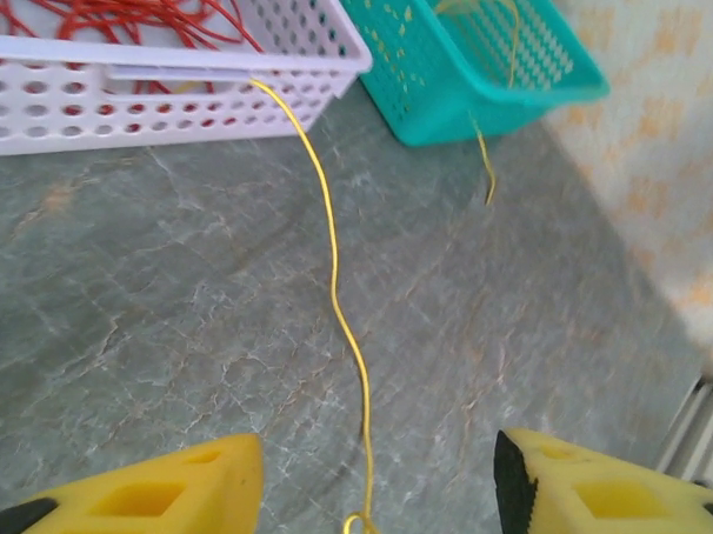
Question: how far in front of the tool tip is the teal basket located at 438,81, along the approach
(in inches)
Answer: 11.8 in forward.

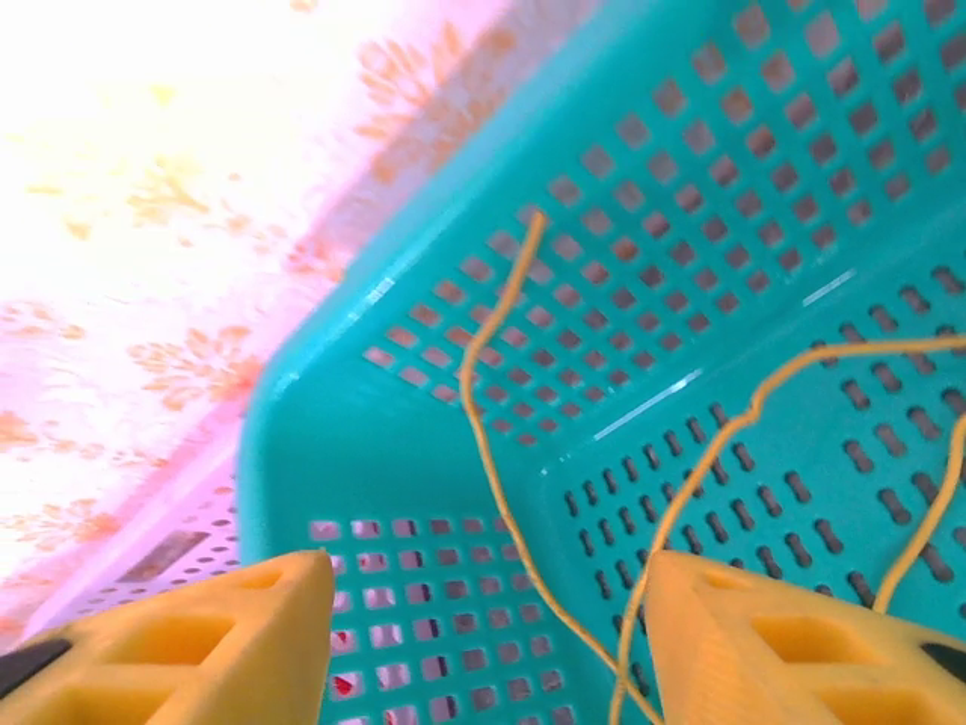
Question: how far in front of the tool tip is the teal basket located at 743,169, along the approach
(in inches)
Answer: 3.4 in forward.

